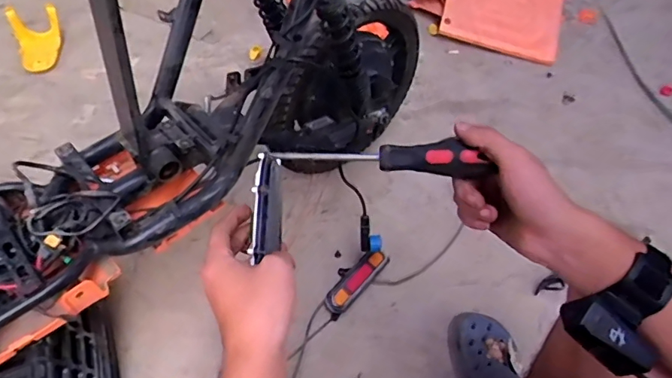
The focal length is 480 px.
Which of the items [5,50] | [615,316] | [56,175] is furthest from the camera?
[5,50]

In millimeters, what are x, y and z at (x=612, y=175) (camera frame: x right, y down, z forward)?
(693, -33, 1202)

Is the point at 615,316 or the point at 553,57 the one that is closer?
the point at 615,316

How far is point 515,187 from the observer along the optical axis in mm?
391

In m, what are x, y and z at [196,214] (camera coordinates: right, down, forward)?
(-0.202, 0.038, 0.694)

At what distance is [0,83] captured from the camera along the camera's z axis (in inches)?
47.25

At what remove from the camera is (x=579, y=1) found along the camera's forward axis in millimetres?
1782

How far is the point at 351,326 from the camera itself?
34.93 inches

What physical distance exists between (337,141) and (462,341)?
0.418m

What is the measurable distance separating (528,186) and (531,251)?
0.196 feet

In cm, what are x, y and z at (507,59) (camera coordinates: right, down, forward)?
(54.0, -41.0, 151.3)

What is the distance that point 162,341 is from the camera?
0.871 m

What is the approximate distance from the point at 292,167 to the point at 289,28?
0.439 meters

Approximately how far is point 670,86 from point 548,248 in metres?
1.364

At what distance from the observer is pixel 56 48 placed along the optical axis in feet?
4.137

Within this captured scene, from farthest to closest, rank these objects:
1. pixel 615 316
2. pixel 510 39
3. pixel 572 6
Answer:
pixel 572 6 → pixel 510 39 → pixel 615 316

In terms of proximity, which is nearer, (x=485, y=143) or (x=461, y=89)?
(x=485, y=143)

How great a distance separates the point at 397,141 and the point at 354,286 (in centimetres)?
49.1

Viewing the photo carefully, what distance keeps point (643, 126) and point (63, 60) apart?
1.557 meters

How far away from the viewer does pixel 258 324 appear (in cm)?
32.8

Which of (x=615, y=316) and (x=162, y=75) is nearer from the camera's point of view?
(x=615, y=316)

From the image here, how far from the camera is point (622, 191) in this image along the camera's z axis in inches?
45.07

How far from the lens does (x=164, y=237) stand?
2.222 ft
